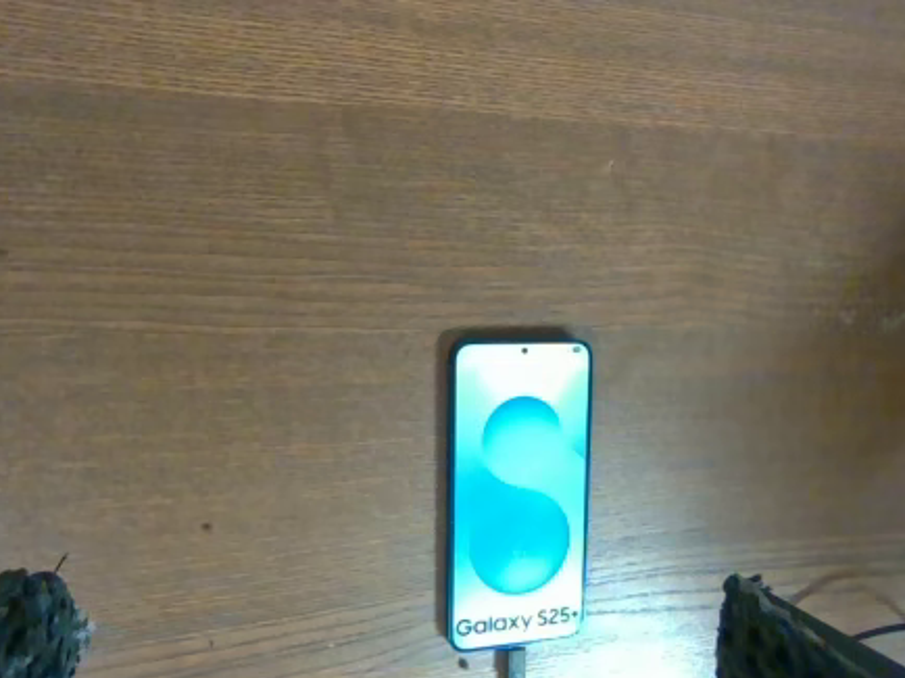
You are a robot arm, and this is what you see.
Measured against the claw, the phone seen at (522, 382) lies right.
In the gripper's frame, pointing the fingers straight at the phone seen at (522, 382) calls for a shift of 2.2 in right and 3.1 in down.
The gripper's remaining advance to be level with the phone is 9.1 in.
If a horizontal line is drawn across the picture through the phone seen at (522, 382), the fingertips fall below it.
